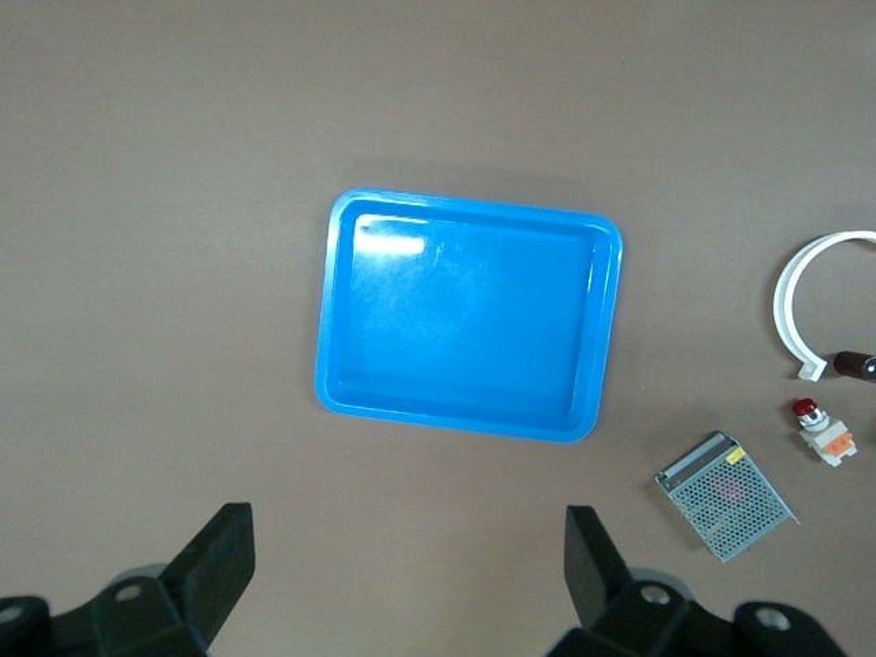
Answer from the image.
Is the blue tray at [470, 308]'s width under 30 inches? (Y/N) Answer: Y.
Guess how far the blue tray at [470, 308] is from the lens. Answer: Roughly 25.1 inches.
